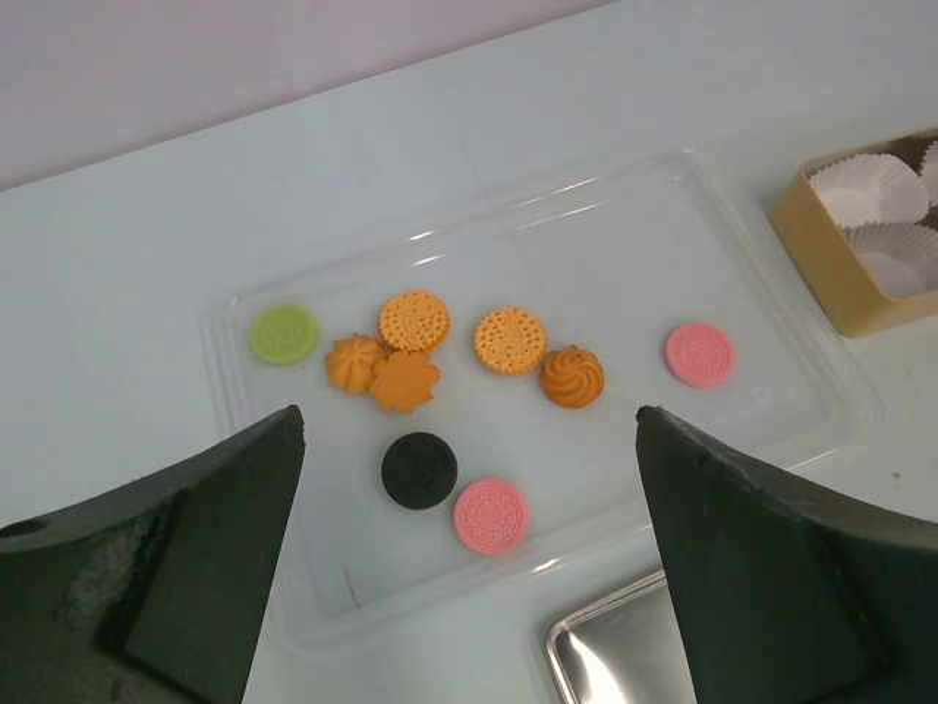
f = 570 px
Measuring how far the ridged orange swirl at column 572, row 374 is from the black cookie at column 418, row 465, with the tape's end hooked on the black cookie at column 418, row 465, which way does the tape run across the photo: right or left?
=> right
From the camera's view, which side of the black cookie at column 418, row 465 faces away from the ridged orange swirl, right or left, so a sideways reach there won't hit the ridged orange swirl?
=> left
